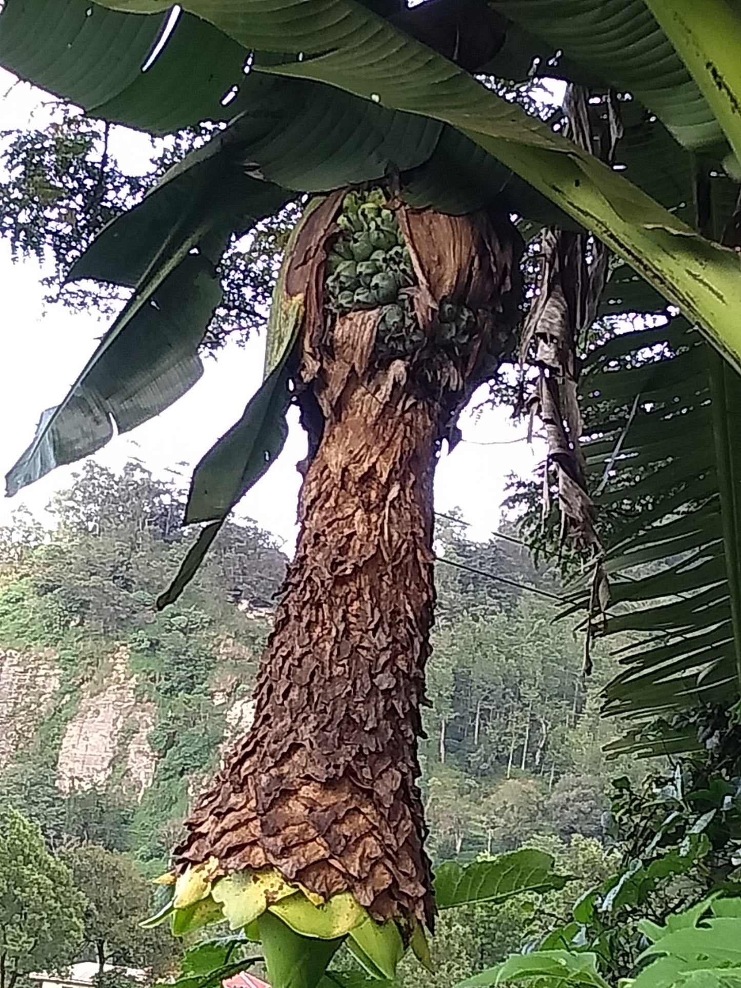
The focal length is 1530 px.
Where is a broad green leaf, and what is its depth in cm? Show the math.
Pixel: (134, 359)
Opposite edges: (12, 495), (227, 230)
Apparent span = sqrt((227 - 12)^2 + (495 - 230)^2) = 341 px
True span ≈ 45.0 cm
Depth = focal length * true span / apparent span = 1530 * 45.0 / 341 = 201.9 cm
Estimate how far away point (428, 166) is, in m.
1.78
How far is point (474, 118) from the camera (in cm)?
156.3
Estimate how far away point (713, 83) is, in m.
1.57
